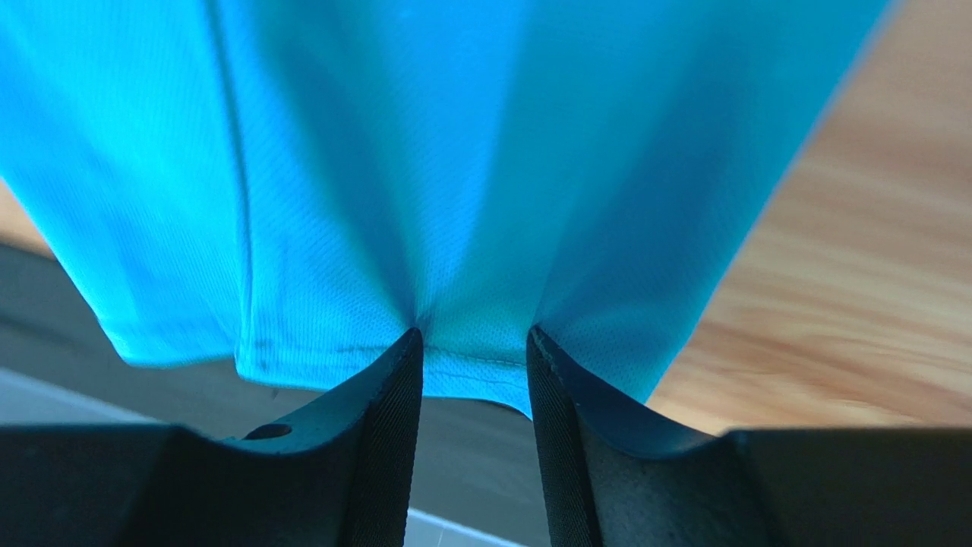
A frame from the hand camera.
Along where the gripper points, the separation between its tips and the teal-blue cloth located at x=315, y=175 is 1.2 cm.
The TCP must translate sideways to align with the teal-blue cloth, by 4.0 cm left.
